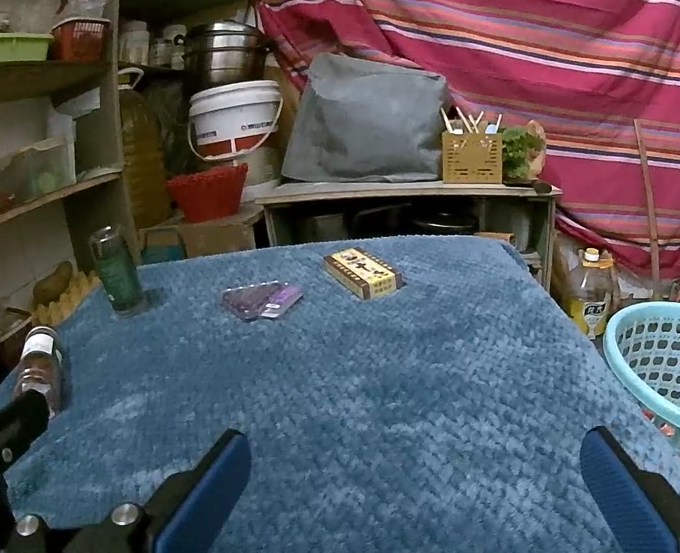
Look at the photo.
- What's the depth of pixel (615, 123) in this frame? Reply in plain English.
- Estimated at 1155 mm.
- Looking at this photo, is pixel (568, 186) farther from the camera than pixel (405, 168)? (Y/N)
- Y.
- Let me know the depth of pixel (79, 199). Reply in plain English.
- Roughly 975 mm from the viewpoint.
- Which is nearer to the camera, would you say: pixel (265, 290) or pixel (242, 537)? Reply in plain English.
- Pixel (242, 537), by the look of it.
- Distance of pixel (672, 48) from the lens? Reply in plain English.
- 960 mm from the camera.
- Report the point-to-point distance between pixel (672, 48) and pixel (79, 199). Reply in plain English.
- That's roughly 2079 mm.
